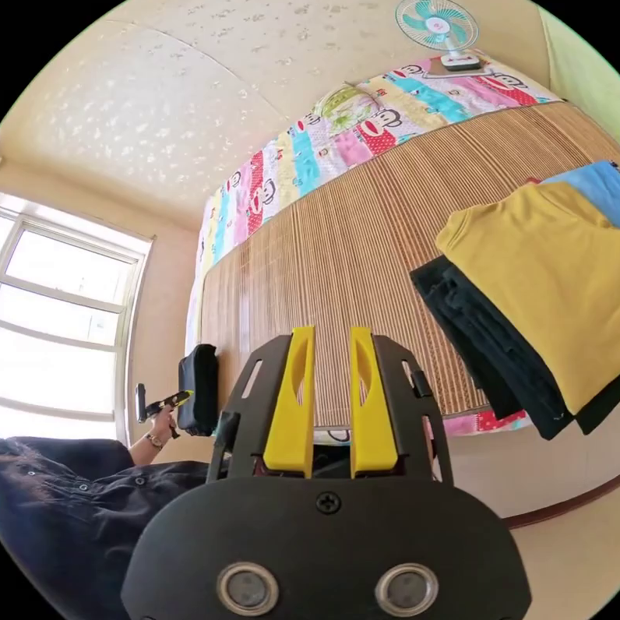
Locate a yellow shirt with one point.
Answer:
[554,280]

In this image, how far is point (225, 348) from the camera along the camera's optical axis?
83.5cm

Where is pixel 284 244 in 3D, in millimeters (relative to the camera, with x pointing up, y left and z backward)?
(225, 88, -734)

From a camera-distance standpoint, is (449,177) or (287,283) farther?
(287,283)

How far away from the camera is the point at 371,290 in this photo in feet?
1.596

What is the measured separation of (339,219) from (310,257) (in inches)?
5.56

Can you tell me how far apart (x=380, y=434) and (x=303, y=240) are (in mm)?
672

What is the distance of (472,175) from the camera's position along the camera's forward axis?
387 mm

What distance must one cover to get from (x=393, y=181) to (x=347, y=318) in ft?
1.317

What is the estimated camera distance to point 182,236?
155.2 centimetres

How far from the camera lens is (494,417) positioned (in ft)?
0.833

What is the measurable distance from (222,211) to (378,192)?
3.415 feet

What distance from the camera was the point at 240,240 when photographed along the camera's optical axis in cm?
97.7

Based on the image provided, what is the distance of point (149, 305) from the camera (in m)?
1.298

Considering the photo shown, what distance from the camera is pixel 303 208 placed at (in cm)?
72.3

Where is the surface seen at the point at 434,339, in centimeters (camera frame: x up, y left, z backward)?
(-5.3, -23.6, -37.1)

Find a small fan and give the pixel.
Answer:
(437, 23)

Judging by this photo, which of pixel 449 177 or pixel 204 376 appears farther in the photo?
pixel 204 376

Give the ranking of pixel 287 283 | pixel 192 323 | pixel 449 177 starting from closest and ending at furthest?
pixel 449 177 < pixel 287 283 < pixel 192 323
